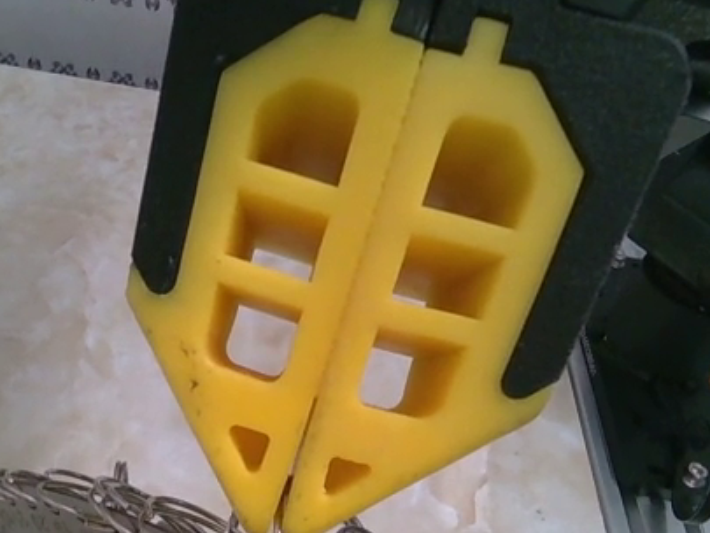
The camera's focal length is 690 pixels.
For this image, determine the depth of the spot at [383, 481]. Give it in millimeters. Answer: 83mm
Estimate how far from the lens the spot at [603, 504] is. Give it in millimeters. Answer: 356mm
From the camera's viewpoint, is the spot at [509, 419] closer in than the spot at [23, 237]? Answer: yes
